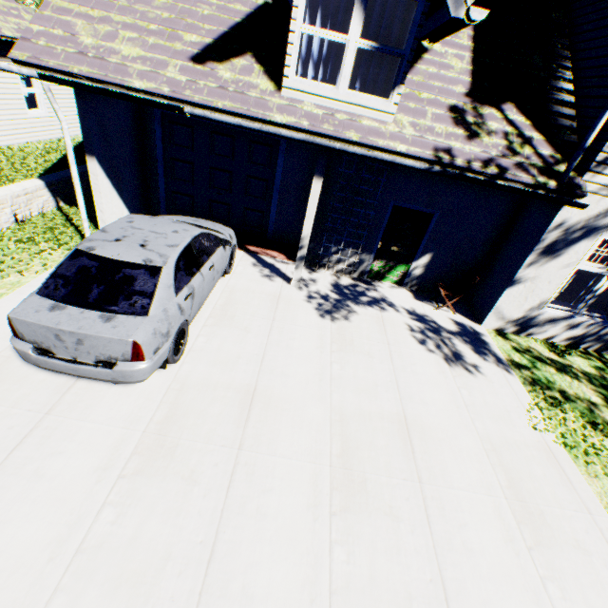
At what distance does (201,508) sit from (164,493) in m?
0.46

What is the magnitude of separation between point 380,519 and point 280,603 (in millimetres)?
1414

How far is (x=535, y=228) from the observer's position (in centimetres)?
670

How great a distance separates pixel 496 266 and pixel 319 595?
7.71m

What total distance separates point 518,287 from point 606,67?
4377 mm

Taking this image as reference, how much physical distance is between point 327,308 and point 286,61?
478 cm

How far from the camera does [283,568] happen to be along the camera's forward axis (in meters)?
3.13

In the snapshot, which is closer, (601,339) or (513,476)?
(513,476)

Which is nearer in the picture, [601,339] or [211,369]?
[211,369]

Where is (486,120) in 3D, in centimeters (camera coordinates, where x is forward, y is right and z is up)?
(597, 359, 361)

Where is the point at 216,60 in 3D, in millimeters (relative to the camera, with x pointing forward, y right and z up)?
(5645, -1632, 4524)

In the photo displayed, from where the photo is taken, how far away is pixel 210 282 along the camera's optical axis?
584 centimetres

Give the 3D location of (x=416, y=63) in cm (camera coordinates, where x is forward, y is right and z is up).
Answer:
(619, 229, 490)

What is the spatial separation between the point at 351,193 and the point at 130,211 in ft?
20.0

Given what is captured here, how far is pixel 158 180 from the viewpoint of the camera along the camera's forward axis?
886 centimetres

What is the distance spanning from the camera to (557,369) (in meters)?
7.05

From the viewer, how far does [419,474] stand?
4258 mm

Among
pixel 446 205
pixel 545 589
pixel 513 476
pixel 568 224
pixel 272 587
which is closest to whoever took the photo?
pixel 272 587

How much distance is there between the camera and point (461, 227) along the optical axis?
25.4 feet

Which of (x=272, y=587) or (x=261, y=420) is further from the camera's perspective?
(x=261, y=420)

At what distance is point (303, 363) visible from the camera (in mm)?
5543

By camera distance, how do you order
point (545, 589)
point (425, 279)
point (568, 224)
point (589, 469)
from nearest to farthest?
point (545, 589) → point (589, 469) → point (568, 224) → point (425, 279)

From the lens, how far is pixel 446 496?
4.09 meters
